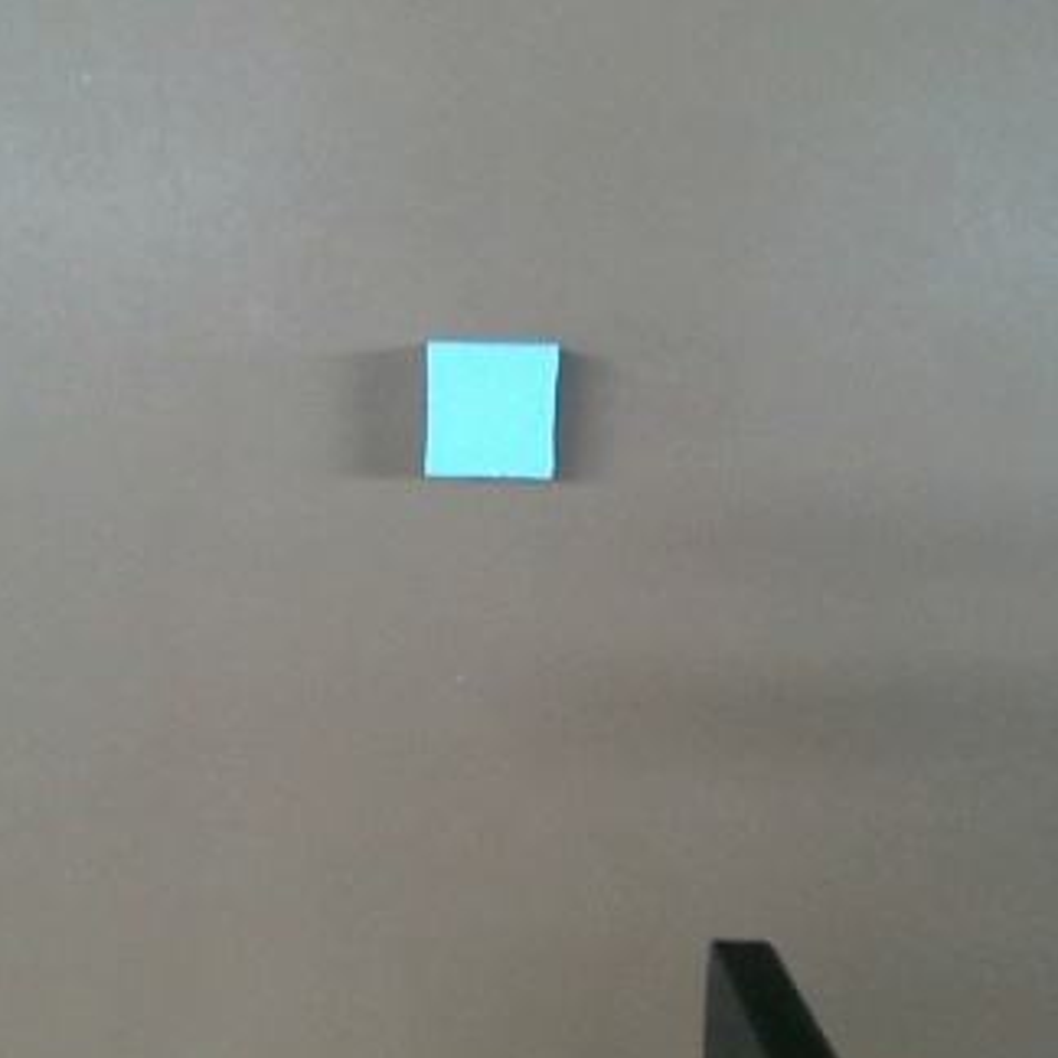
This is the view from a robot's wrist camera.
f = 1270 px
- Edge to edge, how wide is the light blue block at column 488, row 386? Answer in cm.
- I'd estimate 5.7 centimeters.
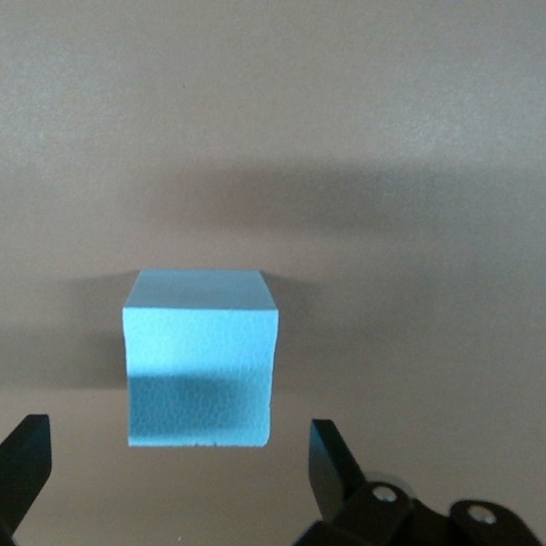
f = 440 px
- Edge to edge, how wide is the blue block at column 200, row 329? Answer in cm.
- I'd estimate 5.4 centimeters.
